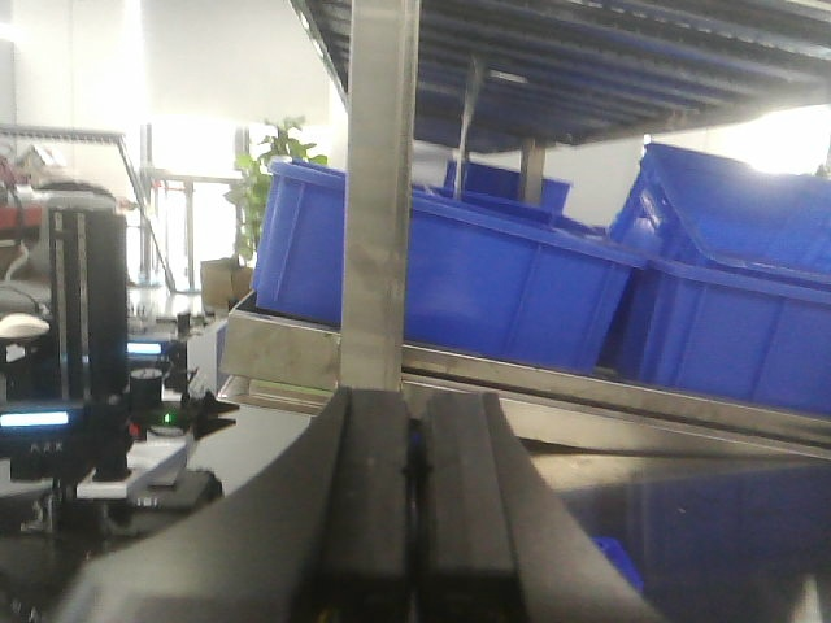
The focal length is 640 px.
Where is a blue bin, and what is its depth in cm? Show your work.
Position in the image: (714, 331)
Opposite edges: (721, 394), (743, 275)
Apparent span = sqrt((743 - 721)^2 + (394 - 275)^2) = 121 px
True span: about 14.5 cm
Distance = focal length * true span / apparent span = 640 * 14.5 / 121 = 76.7 cm
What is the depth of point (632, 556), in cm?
51.1
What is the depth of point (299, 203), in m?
0.72
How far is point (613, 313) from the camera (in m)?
0.81
